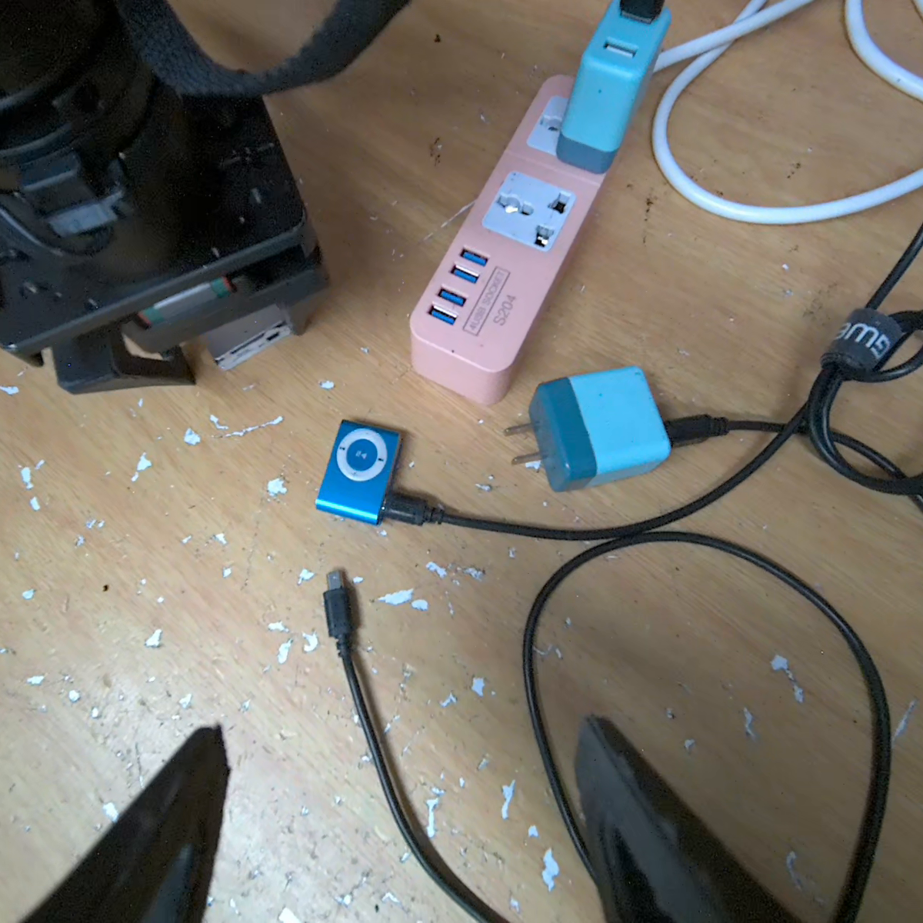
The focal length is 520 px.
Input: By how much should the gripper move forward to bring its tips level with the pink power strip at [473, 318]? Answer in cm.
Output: About 16.2 centimeters.
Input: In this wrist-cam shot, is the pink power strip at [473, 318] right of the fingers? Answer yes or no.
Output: Yes.
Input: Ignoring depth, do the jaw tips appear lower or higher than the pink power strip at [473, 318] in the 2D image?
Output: Lower.
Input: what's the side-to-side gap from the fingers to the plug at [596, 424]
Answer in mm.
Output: 82 millimeters to the right.
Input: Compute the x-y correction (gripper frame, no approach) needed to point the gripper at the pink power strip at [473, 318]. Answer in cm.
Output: 3.5 centimeters to the right and 3.8 centimeters up.
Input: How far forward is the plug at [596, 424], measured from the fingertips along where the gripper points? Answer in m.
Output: About 0.129 meters.
